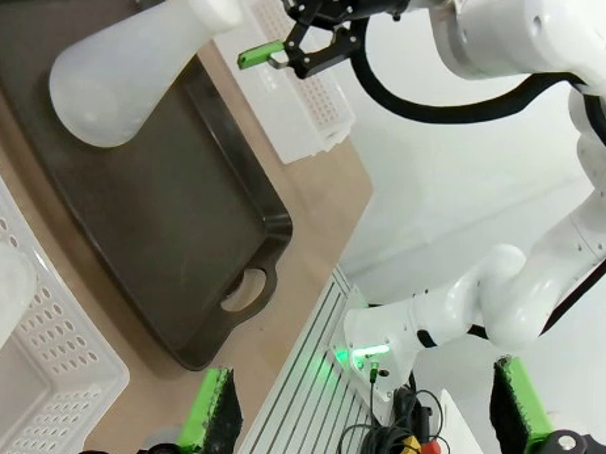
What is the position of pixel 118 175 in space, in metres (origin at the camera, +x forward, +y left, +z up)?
(0.415, 0.170, 0.047)

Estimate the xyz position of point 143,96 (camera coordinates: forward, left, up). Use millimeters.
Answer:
(367, 132, 106)

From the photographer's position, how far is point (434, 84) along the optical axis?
144.1 cm

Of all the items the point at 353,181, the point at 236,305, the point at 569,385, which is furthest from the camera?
the point at 569,385

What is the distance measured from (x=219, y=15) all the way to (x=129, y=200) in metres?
0.189

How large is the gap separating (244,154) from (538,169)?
1.308 m

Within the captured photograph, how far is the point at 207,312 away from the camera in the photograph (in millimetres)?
452

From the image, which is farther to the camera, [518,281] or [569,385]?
[569,385]

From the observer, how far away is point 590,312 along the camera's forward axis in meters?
1.430

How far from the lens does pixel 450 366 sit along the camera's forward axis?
1.697 metres

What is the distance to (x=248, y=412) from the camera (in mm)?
449

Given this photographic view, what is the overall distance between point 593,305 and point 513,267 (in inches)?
31.95

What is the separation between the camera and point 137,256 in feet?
1.316

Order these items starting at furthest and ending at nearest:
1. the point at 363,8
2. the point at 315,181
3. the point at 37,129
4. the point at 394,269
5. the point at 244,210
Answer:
the point at 394,269 → the point at 315,181 → the point at 244,210 → the point at 363,8 → the point at 37,129

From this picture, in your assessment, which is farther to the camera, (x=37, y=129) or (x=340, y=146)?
(x=340, y=146)

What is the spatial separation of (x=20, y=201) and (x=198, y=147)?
0.248 meters

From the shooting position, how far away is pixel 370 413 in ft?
3.355

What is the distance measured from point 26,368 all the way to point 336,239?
0.569 m

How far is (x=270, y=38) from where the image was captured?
819mm

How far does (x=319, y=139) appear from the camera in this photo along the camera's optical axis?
0.681 m

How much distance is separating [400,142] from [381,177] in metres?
0.164

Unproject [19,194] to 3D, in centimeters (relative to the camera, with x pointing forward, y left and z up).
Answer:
(31.8, 21.7, 2.4)
